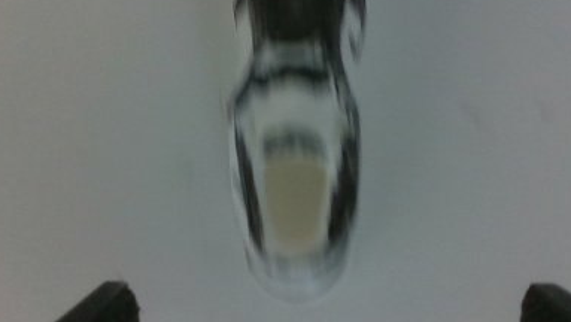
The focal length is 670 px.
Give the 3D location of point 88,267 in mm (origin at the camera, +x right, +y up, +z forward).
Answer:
(-84, -45, 290)

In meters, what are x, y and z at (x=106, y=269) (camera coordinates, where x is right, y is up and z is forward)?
(-0.076, -0.046, 0.290)

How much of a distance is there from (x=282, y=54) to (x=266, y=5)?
0.02 meters

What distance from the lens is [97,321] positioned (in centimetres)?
9.7

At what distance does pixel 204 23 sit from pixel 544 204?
16.5 centimetres

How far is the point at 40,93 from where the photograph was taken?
29.9 centimetres

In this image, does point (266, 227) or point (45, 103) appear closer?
point (266, 227)

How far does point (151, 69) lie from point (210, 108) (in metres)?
0.03

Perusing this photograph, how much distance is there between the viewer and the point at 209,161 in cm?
29.1

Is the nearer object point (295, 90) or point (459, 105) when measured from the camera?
point (295, 90)

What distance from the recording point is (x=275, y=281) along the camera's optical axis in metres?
0.28

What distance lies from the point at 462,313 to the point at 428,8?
0.13 metres

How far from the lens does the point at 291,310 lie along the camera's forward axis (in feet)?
0.92

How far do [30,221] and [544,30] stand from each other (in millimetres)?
235

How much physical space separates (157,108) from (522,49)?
0.523 ft

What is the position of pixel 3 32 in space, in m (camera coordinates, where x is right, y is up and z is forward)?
(-0.126, 0.058, 0.302)

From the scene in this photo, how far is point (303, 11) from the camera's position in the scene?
0.25 meters

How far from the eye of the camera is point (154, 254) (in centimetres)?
28.9

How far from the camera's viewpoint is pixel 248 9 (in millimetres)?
258

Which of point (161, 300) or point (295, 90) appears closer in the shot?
point (295, 90)

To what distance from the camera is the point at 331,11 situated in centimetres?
25.2
